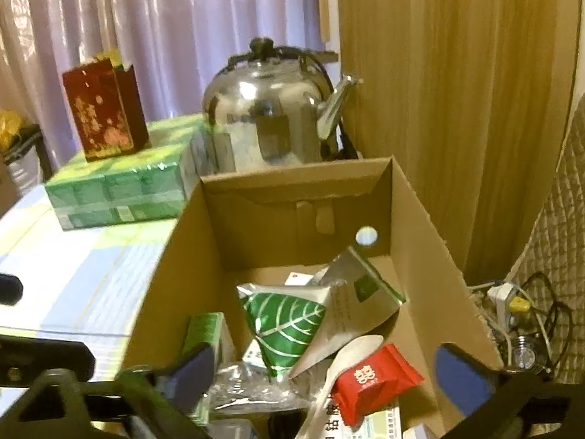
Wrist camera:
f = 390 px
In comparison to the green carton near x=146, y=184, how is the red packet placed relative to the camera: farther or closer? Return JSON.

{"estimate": "closer"}

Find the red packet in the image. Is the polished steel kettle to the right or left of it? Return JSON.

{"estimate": "left"}

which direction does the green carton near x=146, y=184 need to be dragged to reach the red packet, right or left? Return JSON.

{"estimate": "right"}

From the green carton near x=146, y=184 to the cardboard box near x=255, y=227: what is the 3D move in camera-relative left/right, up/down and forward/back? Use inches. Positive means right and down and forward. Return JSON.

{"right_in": 7.6, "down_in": 3.0, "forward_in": -4.2}

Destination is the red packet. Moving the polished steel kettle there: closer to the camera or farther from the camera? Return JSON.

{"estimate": "closer"}

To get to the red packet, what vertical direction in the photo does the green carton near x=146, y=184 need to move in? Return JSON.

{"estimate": "down"}

